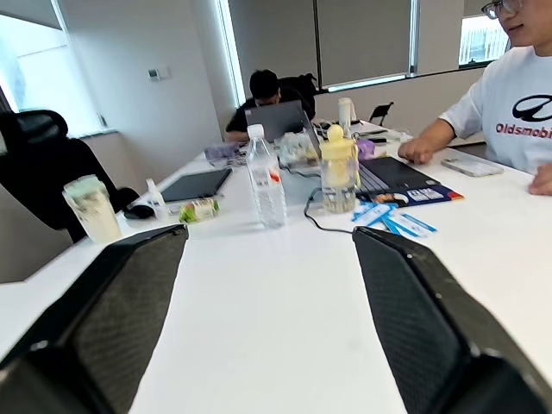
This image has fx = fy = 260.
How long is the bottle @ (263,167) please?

0.229 metres

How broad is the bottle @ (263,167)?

0.064 metres

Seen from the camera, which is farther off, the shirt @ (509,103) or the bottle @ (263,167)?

the shirt

